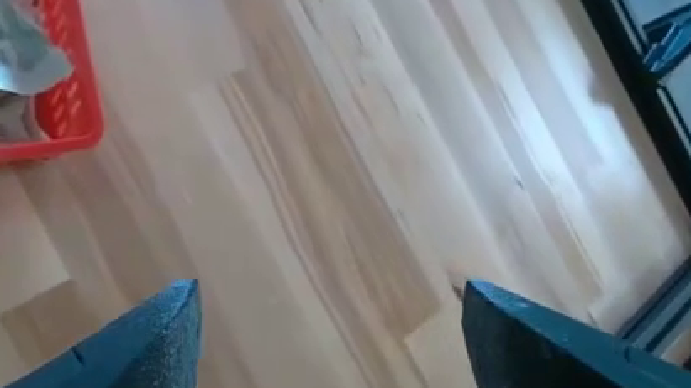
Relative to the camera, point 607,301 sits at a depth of 38cm.
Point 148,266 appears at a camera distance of 24cm.
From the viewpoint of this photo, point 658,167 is 44cm away.
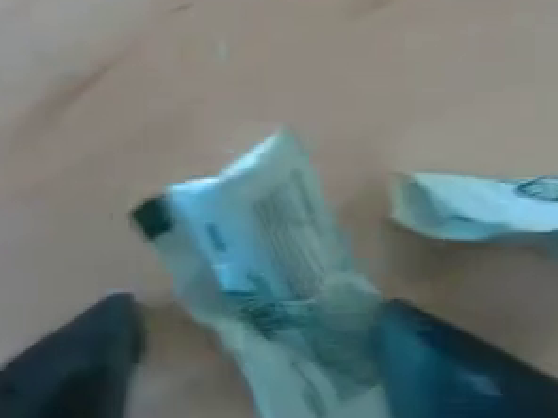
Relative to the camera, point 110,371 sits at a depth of 9cm.
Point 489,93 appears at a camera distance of 10cm.
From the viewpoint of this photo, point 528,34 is 10cm away.
